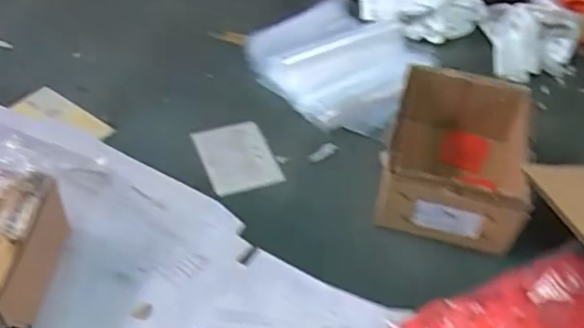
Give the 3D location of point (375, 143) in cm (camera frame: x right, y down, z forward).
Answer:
(10.6, -2.6, 79.1)

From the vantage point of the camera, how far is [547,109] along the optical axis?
0.867m

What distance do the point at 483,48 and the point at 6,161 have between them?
2.248 feet

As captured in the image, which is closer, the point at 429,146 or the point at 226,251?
the point at 226,251

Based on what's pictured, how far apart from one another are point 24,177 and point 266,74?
1.206 feet

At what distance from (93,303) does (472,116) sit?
0.500 metres

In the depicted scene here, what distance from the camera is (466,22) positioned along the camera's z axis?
932 millimetres

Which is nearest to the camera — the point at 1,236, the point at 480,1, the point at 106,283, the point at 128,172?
the point at 1,236

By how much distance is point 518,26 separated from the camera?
91.3 centimetres

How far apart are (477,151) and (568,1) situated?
365mm

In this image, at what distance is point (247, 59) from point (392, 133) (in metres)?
0.230

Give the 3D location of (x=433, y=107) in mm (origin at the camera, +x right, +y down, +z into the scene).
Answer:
(180, -72, 785)

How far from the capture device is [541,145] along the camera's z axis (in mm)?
873

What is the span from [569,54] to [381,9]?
28.7cm

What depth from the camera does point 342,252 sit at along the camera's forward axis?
2.361 feet

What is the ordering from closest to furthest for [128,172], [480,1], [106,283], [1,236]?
[1,236]
[106,283]
[128,172]
[480,1]

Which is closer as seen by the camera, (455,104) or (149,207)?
(149,207)

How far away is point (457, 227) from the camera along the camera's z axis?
65.7 centimetres

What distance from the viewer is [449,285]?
68.2 centimetres

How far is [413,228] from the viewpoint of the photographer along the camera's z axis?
696mm

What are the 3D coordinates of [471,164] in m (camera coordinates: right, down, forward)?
(0.226, 0.001, 0.779)

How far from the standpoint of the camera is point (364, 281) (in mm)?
706

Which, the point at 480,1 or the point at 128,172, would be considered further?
the point at 480,1
